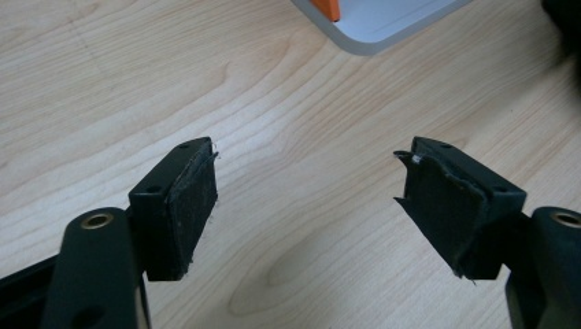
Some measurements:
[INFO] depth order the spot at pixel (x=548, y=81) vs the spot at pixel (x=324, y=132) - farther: the spot at pixel (x=548, y=81)
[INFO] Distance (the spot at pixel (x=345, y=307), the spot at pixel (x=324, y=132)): 10 centimeters
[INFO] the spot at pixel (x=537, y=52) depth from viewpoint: 24 centimeters
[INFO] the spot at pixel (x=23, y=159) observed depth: 16 centimeters
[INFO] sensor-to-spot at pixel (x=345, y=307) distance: 14 centimeters
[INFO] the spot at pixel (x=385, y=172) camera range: 18 centimeters
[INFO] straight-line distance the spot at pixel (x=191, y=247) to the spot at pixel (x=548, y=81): 28 centimeters
